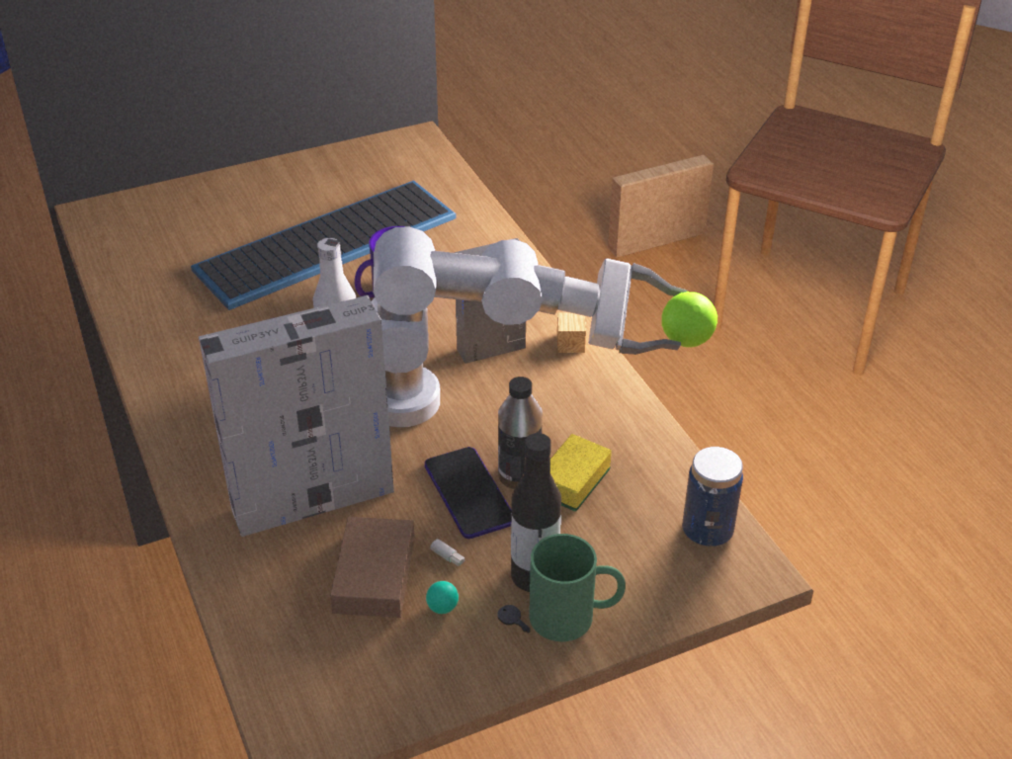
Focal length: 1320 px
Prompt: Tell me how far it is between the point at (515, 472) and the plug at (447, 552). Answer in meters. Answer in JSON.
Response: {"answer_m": 0.15}

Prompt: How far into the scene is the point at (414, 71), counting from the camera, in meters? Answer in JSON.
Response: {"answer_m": 2.44}

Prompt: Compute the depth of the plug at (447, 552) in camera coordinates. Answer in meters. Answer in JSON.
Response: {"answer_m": 1.68}

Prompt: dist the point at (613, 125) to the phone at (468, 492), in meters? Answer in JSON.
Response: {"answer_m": 2.68}

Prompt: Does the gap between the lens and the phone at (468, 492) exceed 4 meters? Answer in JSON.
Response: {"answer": false}

